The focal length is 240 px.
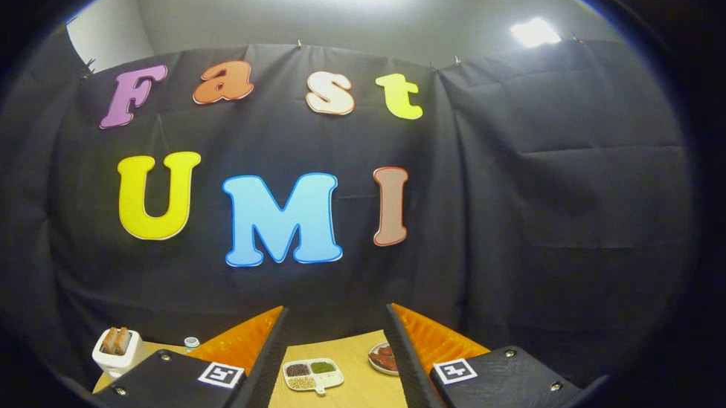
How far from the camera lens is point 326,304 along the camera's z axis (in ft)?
2.372

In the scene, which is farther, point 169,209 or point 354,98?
point 354,98

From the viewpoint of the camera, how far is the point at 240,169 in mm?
623

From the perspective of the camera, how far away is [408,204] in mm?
888

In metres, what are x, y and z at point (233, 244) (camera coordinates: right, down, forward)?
(-0.359, 0.127, 0.601)

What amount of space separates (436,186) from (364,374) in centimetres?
79.3

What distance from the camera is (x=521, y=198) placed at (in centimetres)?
77.7

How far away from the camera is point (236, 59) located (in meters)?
0.609

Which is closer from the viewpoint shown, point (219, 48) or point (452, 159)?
point (219, 48)

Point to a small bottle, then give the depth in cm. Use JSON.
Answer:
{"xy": [192, 343], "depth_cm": 33.6}

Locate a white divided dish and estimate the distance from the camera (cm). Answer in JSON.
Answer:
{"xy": [312, 375], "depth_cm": 48.4}

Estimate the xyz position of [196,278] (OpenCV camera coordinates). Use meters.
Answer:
(-0.463, 0.238, 0.541)

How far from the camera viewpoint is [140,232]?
47.1 centimetres

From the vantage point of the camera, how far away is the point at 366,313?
791mm

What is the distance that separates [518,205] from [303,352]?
0.952 m

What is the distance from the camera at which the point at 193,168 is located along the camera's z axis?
55.8 cm

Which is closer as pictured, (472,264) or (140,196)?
(140,196)

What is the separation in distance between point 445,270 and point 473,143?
2.034 feet

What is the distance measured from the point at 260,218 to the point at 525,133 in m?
0.991

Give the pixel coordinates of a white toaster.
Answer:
(117,351)
